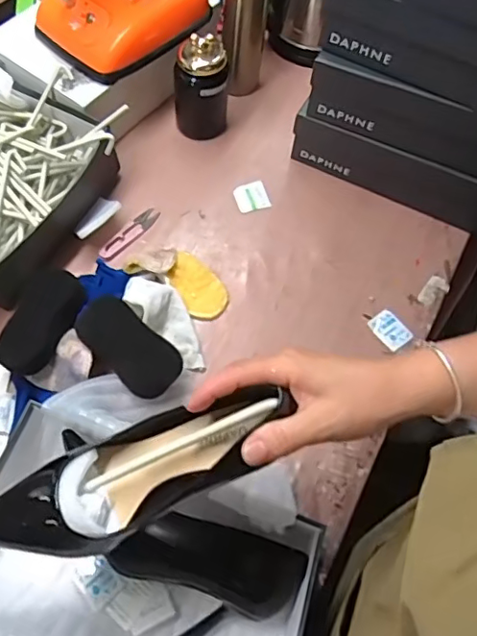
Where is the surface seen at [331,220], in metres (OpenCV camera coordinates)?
(0.126, -0.136, 0.769)

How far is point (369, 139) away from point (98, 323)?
40.6 cm

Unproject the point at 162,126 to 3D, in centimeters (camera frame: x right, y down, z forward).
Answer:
(-11.3, -28.9, 80.1)

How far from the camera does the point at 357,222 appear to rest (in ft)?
2.523

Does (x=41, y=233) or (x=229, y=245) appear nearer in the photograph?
(x=41, y=233)

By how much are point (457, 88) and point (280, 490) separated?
0.439 metres

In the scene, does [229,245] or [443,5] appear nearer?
[443,5]

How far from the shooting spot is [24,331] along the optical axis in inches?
24.07

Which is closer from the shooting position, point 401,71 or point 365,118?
point 401,71

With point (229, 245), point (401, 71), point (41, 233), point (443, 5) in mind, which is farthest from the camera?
point (229, 245)

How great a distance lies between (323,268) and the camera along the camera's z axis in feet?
2.410

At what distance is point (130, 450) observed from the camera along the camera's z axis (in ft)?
1.505

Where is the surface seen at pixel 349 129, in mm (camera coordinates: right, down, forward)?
(142, -242, 702)

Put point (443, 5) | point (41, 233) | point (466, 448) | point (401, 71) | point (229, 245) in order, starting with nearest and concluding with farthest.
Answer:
point (466, 448) < point (443, 5) < point (401, 71) < point (41, 233) < point (229, 245)

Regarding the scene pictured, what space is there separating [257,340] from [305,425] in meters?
0.316

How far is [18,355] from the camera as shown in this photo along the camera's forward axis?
606 mm

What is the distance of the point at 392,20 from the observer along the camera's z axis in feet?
1.811

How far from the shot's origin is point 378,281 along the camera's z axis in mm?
729

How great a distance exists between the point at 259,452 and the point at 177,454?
7.9cm

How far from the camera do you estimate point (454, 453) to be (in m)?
0.350

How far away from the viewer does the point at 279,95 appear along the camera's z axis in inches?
33.41

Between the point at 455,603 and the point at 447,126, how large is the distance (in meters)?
0.504

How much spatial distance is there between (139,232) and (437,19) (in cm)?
42.9
